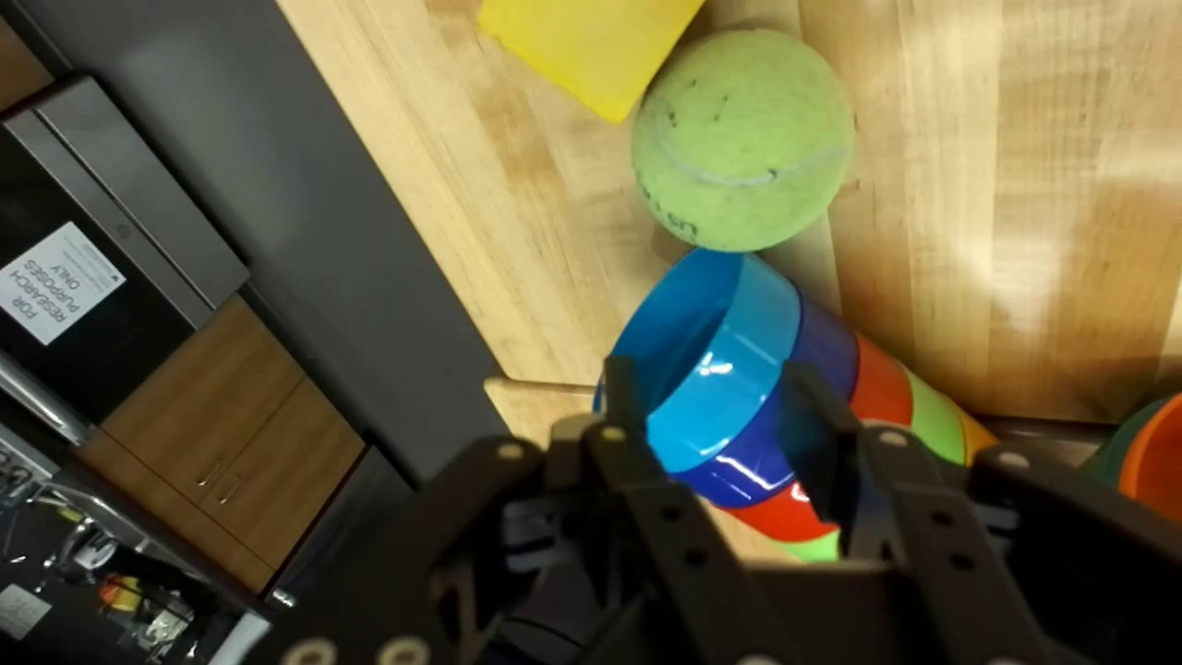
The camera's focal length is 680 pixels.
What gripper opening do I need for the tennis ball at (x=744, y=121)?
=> 60 millimetres
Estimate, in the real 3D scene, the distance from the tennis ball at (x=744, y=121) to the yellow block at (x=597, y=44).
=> 45 millimetres
